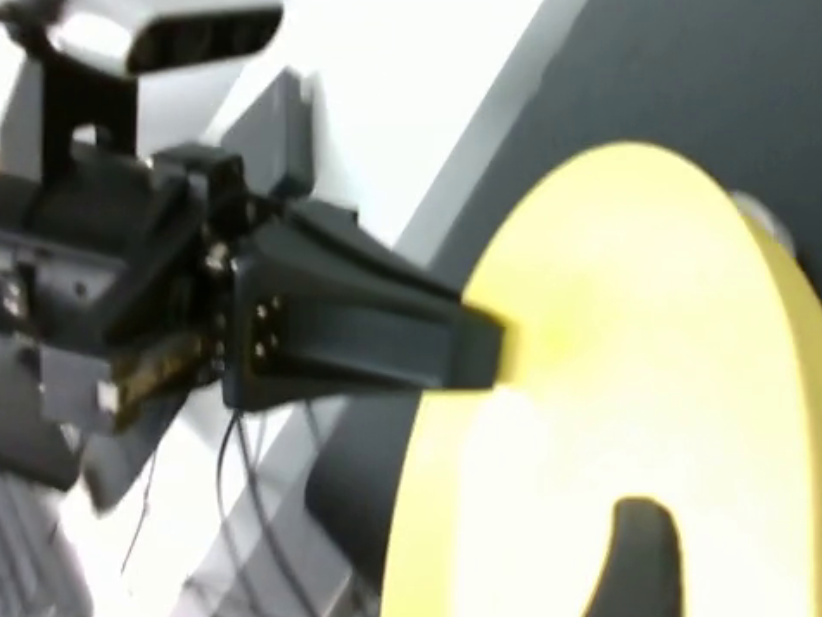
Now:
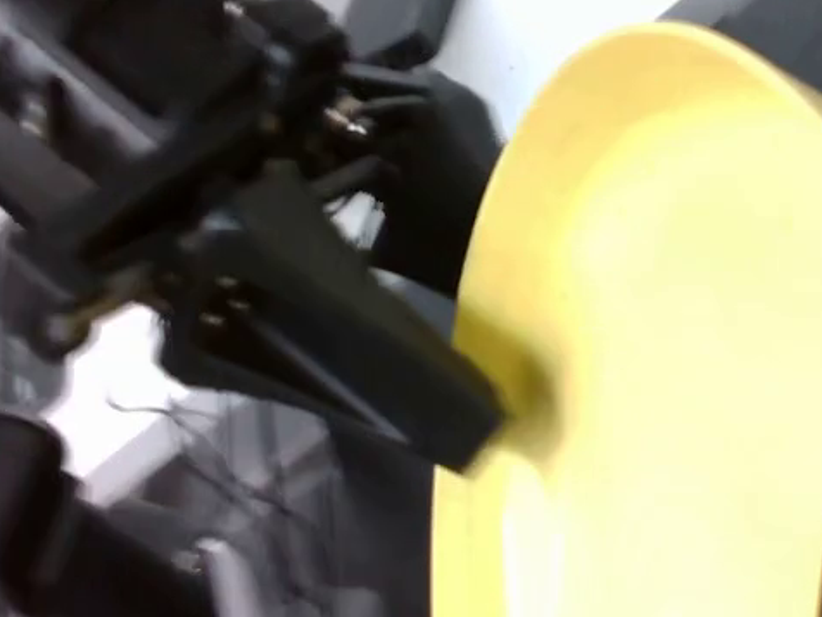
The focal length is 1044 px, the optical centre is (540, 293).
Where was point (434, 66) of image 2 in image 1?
[312, 198]
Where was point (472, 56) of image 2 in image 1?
[341, 181]
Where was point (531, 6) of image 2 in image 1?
[376, 114]
